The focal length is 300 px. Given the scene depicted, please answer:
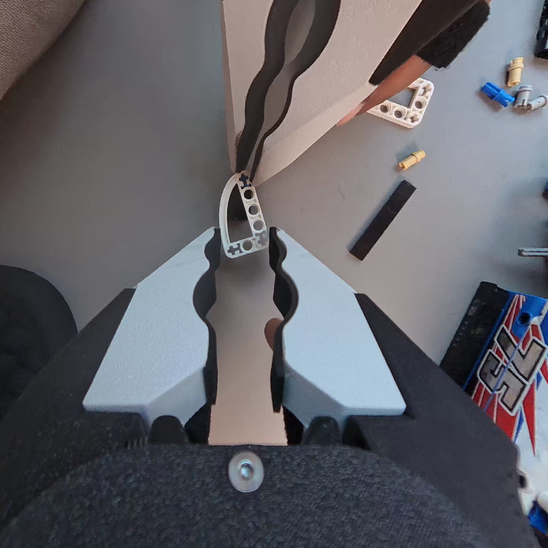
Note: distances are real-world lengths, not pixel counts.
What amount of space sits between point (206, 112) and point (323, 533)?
0.570ft

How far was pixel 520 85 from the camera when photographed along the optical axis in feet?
0.55

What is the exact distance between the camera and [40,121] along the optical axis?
0.500 ft

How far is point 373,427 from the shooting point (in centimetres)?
6.3

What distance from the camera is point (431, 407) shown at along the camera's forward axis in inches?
2.67

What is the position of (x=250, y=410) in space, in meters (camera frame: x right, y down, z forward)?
(-0.016, 0.077, 0.177)

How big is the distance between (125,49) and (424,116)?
6.51 inches

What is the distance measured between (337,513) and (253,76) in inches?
4.97

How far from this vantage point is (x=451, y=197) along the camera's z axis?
0.17 meters

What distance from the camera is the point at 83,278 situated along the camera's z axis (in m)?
0.16

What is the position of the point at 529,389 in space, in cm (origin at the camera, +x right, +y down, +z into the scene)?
(10.8, 4.9, 14.5)

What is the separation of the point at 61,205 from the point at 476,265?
23.2cm

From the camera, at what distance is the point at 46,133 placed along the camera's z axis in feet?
0.50

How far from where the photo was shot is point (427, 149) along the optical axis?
0.17 m

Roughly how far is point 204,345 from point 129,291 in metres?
0.03

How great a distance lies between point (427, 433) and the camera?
0.06 meters

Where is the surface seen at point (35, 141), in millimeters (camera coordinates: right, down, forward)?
(-135, -74, 153)

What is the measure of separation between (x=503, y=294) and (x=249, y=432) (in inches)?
6.15
